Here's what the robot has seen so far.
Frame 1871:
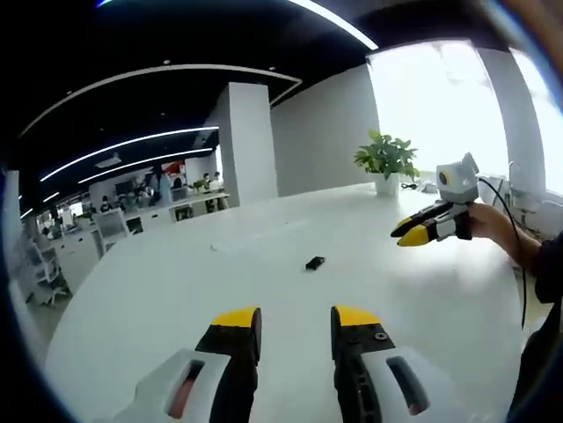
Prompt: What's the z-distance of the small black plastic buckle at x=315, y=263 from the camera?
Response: 30.8 centimeters from the camera.

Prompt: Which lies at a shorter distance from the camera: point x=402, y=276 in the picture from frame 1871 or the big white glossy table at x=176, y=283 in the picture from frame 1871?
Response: Looks like point x=402, y=276 in the picture from frame 1871.

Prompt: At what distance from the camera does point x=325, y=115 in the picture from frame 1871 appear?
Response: 265.1 centimeters, roughly.

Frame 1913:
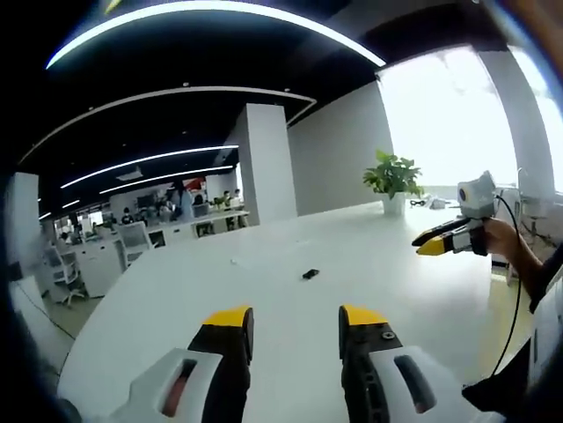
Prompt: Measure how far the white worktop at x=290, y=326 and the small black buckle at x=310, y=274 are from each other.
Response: About 16.1 centimeters.

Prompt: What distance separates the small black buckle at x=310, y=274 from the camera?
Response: Somewhere near 38.7 centimeters.

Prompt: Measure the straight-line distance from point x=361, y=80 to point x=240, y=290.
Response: 320.3 centimeters or so.

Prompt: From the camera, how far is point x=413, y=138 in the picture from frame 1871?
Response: Looks like 177.6 centimeters.

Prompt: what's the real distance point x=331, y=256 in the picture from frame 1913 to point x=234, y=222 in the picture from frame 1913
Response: Around 346.8 centimeters, point to point.

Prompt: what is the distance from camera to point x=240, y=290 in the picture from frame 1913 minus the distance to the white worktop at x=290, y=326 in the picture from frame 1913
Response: 11.8 centimeters behind.

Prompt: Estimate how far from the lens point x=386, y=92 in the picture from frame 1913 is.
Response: I'd estimate 193.2 centimeters.

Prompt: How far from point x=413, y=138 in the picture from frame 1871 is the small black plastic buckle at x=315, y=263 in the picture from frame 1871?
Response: Best guess: 236.6 centimeters.

